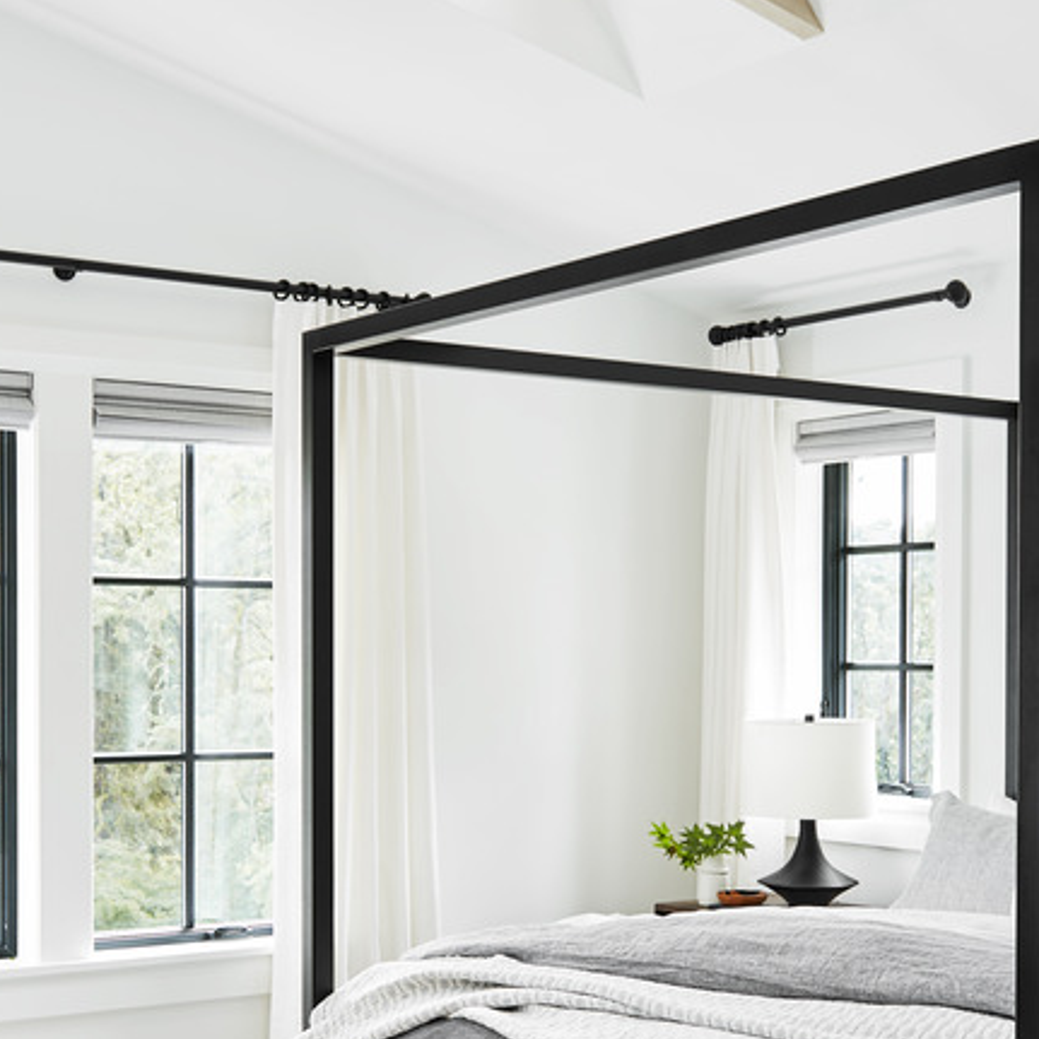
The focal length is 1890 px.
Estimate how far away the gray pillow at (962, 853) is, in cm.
437.5
